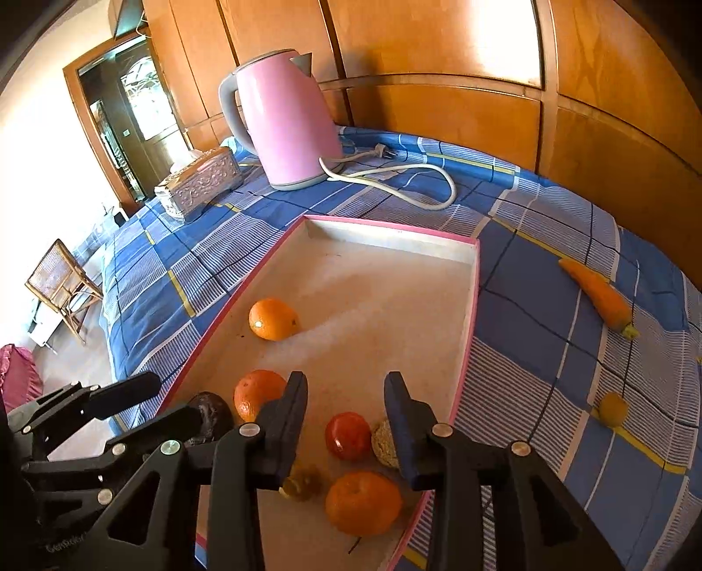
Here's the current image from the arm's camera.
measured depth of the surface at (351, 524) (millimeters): 103
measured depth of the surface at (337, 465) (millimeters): 149
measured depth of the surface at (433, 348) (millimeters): 189
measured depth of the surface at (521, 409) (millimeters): 148
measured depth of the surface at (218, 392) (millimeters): 193
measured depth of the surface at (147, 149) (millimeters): 2566
